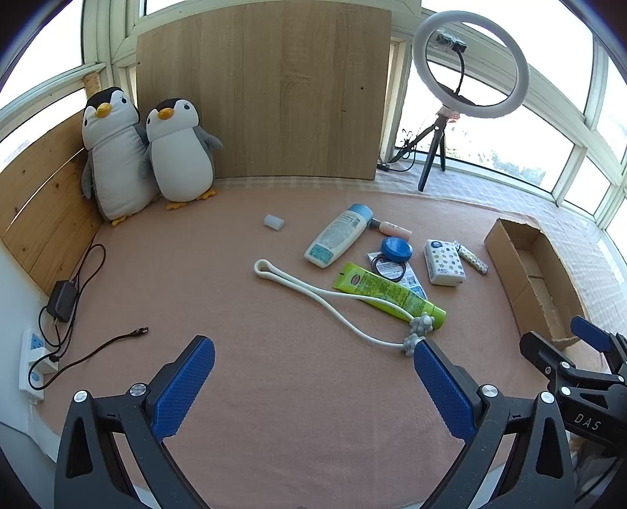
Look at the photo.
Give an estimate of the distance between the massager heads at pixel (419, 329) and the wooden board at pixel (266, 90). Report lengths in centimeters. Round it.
49 cm or so.
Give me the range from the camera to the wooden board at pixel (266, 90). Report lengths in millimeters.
It's roughly 380 mm from the lens.
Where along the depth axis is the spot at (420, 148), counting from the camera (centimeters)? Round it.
Estimated at 61 cm.
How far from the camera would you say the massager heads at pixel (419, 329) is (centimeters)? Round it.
Estimated at 26 cm.
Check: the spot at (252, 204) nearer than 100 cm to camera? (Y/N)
Y.
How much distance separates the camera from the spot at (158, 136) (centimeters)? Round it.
32 cm.
